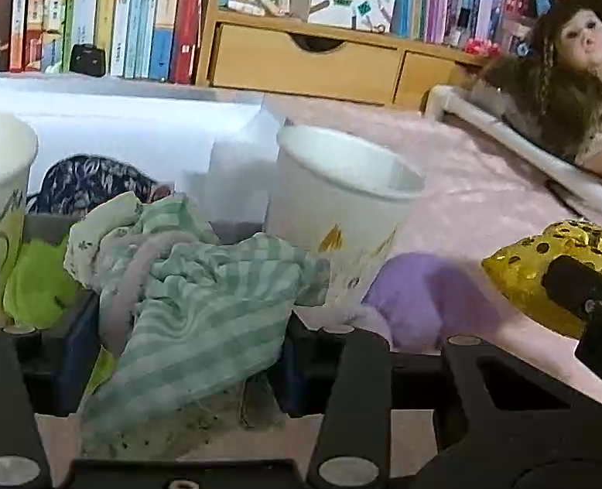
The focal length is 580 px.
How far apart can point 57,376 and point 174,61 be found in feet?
1.882

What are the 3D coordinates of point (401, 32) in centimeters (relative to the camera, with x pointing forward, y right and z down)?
(69.7, 13.6, -26.3)

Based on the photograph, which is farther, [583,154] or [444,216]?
[583,154]

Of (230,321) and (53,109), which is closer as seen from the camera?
(230,321)

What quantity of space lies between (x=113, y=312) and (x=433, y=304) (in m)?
0.203

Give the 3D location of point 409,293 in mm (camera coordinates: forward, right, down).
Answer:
(301, 58, 26)

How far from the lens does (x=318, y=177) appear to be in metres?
0.241

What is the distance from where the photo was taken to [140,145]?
0.430 meters

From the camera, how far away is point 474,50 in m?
0.735

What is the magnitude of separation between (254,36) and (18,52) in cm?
26.2

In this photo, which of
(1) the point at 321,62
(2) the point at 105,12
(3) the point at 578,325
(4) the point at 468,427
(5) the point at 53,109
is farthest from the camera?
(1) the point at 321,62

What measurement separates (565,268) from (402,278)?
0.323 feet

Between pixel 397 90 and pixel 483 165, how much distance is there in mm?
178

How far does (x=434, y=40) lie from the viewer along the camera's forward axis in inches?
28.40

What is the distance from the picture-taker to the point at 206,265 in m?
0.141

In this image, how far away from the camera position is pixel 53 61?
0.574m

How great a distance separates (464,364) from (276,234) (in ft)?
0.587

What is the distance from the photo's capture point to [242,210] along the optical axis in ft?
1.037

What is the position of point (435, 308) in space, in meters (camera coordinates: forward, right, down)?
(0.297, 0.071, 0.034)

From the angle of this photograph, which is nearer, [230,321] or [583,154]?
[230,321]

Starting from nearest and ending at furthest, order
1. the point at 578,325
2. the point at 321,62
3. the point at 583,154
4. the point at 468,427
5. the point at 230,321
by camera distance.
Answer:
1. the point at 468,427
2. the point at 230,321
3. the point at 578,325
4. the point at 583,154
5. the point at 321,62

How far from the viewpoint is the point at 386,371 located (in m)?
0.091

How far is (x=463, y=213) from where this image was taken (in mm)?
474
